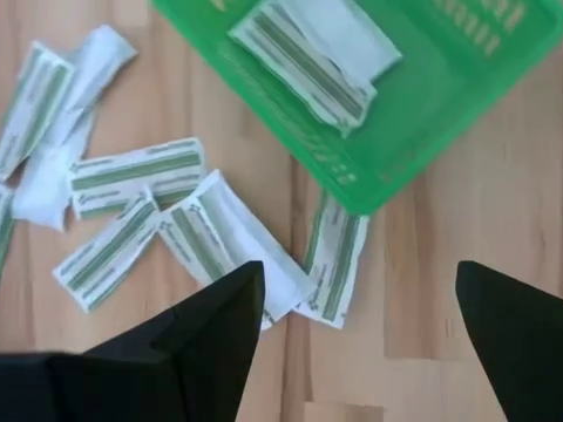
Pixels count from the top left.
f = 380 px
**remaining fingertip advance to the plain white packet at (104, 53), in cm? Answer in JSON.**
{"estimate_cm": 13.9}

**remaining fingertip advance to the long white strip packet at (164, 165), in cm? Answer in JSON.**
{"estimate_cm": 12.3}

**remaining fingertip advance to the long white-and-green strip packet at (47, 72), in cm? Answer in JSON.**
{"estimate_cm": 13.7}

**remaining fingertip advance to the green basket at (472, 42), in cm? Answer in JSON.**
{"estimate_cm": 11.2}

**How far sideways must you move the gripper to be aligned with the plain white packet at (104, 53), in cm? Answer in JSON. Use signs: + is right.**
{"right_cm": -14.1}

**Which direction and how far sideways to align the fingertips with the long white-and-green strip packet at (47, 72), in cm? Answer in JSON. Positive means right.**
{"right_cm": -17.5}

